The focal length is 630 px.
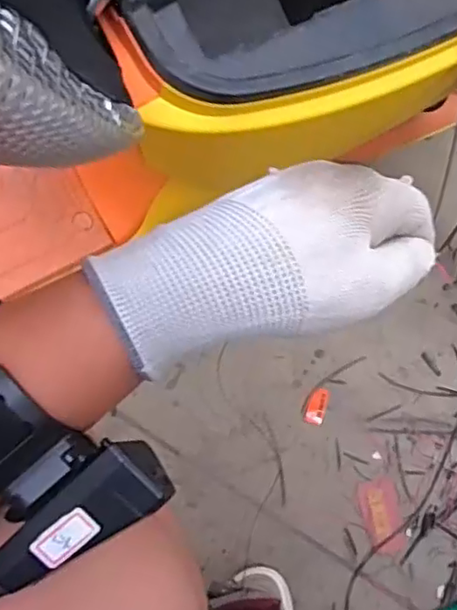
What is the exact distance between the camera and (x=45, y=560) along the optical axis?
0.255 metres

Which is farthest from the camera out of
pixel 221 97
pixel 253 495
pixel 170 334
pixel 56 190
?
pixel 253 495

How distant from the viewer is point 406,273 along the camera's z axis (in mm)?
276

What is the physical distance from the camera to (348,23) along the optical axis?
383 millimetres

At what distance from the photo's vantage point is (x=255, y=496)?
80.4cm

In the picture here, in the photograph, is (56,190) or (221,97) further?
(56,190)

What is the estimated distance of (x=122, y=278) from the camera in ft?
0.800

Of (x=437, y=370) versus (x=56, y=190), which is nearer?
(x=56, y=190)

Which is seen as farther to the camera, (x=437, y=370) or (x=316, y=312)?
(x=437, y=370)

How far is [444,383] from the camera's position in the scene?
83.0 cm

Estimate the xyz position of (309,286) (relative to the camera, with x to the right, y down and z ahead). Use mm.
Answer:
(33, -7, 247)

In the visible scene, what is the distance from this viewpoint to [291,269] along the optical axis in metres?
0.246

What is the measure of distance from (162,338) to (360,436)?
63.2cm

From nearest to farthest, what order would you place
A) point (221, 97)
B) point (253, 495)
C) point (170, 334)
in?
1. point (170, 334)
2. point (221, 97)
3. point (253, 495)

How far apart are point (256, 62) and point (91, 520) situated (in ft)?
0.907

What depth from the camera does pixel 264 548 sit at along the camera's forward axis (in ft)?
2.517

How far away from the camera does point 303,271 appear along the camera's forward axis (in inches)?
9.68

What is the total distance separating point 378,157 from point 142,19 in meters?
0.487

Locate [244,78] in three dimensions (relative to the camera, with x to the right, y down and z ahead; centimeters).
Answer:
(1.1, -13.6, 38.3)

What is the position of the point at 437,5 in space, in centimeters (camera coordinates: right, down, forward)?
(12.9, -18.5, 37.7)

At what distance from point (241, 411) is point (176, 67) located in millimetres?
551

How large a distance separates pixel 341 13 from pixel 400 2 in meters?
0.037

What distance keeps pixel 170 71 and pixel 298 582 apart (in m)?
0.629
